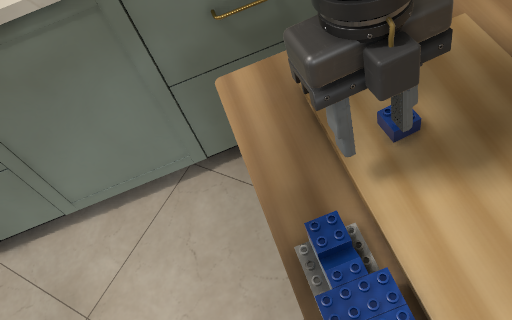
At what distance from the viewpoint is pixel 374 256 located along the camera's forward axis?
417 millimetres

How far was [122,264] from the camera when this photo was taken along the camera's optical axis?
1.443 meters

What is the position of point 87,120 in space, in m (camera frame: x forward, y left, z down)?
(1.220, 0.457, -0.107)

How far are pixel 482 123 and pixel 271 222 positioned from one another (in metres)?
0.236

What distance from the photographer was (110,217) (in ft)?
5.112

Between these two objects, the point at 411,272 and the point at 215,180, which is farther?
the point at 215,180

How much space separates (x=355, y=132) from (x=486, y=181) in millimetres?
135

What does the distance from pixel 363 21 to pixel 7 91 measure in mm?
1039

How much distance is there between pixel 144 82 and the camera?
118.2cm

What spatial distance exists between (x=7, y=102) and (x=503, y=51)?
1.069m

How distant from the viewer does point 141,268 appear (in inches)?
55.90

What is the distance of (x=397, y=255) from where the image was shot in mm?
400

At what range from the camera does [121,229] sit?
1.520m

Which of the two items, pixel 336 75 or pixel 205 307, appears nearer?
pixel 336 75

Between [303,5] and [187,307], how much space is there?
901mm

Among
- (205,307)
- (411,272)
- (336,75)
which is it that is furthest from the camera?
(205,307)

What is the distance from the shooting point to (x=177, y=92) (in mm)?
1242

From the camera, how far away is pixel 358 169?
18.03 inches

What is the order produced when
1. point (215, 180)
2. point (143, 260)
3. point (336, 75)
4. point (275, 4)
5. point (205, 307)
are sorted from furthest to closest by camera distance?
point (215, 180)
point (143, 260)
point (205, 307)
point (275, 4)
point (336, 75)

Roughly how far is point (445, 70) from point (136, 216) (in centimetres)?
123.9

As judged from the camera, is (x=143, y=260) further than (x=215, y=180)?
No

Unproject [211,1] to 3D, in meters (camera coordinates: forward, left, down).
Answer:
(1.063, 0.105, -0.374)

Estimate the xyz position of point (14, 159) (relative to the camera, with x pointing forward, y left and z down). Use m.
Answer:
(1.240, 0.665, -0.001)
